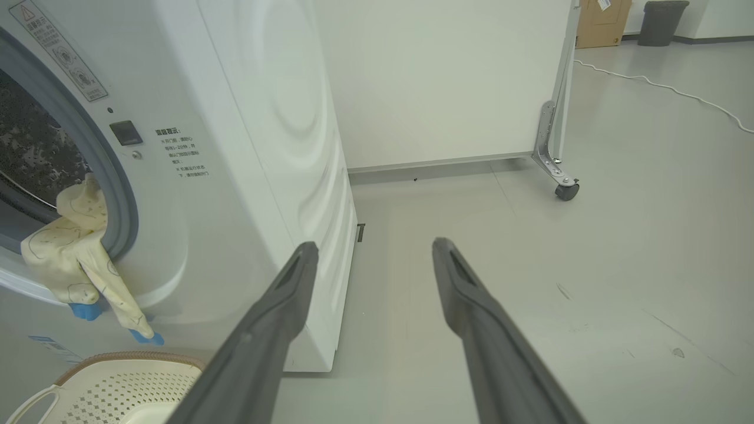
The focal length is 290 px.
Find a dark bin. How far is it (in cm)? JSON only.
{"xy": [663, 25], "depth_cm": 186.8}
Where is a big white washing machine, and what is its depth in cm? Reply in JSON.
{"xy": [179, 83], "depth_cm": 21.6}
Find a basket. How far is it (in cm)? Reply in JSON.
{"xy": [124, 383], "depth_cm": 47.8}
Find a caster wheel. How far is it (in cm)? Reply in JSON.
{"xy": [564, 192], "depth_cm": 82.9}
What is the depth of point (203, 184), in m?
0.272
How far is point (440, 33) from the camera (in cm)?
72.7
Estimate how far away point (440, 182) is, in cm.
100.5
